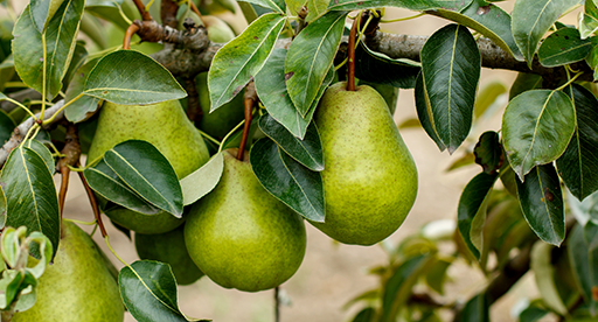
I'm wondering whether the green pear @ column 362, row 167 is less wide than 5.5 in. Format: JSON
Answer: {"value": true}
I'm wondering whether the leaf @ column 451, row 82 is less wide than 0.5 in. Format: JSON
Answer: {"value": false}
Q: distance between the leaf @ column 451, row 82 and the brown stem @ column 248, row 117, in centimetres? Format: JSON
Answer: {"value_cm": 13.9}
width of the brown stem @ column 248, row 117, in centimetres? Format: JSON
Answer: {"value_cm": 0.5}
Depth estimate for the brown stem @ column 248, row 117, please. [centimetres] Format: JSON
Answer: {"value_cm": 51.5}
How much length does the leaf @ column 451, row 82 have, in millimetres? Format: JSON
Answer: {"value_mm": 78}
